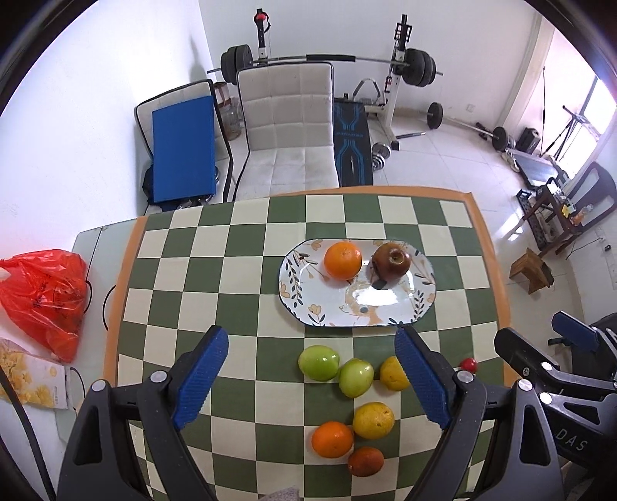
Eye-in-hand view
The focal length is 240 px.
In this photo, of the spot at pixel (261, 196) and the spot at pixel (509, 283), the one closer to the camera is the spot at pixel (261, 196).
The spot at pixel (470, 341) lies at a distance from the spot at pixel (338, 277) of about 11.6 inches.
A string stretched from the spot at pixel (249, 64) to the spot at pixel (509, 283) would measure 92.9 inches.
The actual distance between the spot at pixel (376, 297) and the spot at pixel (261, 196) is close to 26.7 inches.
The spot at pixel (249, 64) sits 47.6 inches from the camera.
